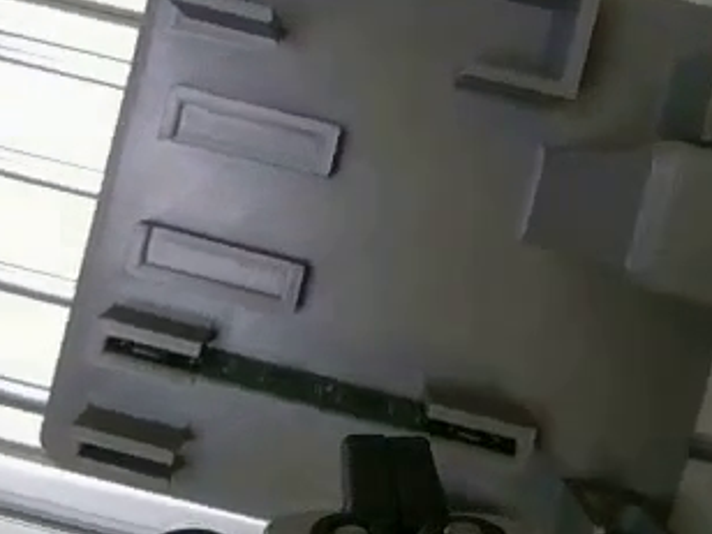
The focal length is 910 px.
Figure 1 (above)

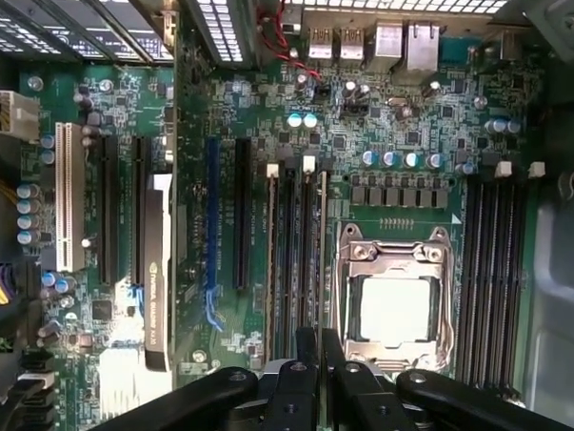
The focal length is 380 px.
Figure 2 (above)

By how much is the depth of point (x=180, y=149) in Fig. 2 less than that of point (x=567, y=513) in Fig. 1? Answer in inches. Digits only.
5.9
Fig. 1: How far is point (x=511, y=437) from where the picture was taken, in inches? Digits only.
11.8
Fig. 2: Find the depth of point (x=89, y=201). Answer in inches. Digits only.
9.0
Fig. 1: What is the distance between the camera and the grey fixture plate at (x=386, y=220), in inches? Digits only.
12.2
